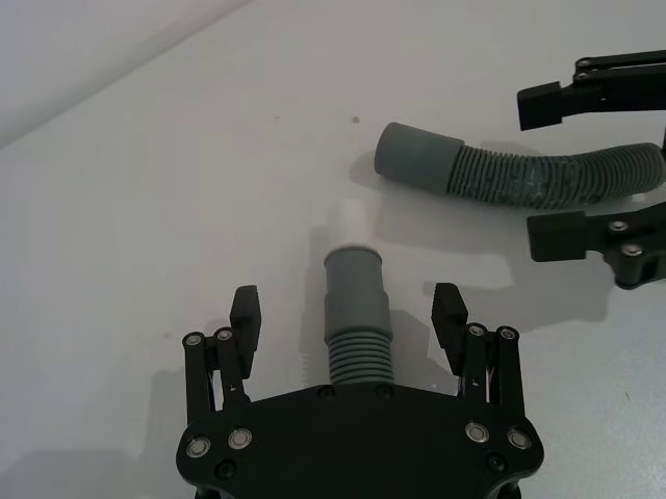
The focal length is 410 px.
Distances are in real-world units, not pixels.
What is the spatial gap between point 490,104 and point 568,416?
0.165 m

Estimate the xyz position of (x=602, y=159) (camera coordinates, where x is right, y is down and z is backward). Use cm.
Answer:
(11.4, -3.9, -17.1)

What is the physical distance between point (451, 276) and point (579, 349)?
0.053m

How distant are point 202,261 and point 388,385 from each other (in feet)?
0.305

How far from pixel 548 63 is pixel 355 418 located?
0.259m

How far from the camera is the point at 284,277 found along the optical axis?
16.0 centimetres

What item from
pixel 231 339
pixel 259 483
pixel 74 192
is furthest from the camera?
pixel 74 192

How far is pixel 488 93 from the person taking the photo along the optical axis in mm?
233

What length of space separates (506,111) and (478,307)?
0.412 ft

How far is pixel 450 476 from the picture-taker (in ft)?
0.271

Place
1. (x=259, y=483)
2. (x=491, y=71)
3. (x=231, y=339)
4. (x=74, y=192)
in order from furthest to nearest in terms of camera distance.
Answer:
(x=491, y=71), (x=74, y=192), (x=231, y=339), (x=259, y=483)

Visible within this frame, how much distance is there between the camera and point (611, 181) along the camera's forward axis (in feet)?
0.558

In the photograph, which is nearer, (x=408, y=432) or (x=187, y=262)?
(x=408, y=432)

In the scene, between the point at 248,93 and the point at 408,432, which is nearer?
the point at 408,432

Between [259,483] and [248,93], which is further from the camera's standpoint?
[248,93]

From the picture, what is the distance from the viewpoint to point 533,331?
0.152 metres

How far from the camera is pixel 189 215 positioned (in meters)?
0.174

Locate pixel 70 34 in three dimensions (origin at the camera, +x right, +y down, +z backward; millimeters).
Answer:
(-156, -129, -241)

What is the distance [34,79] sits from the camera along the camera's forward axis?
0.234 m

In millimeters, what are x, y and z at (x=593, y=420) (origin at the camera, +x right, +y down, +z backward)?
(87, 57, -135)

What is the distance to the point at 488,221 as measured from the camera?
18.0 cm

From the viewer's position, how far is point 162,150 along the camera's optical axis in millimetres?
194

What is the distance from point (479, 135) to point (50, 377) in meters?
0.212
